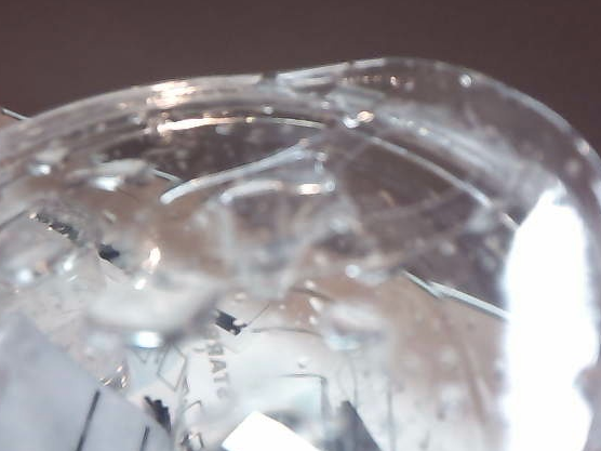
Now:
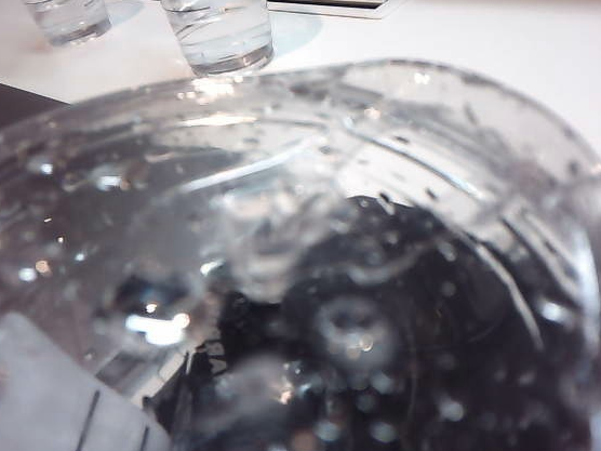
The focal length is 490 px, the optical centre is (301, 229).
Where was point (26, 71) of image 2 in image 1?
out of view
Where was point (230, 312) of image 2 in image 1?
out of view
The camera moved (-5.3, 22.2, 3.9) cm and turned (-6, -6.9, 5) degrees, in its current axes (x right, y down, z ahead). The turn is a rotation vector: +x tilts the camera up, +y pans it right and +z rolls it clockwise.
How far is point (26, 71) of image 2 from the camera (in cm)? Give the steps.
In image 1: out of view, so can't triangulate
Estimated depth ≈ 45.4 cm
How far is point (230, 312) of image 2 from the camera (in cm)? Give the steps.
In image 1: out of view, so can't triangulate
Estimated depth ≈ 26.2 cm
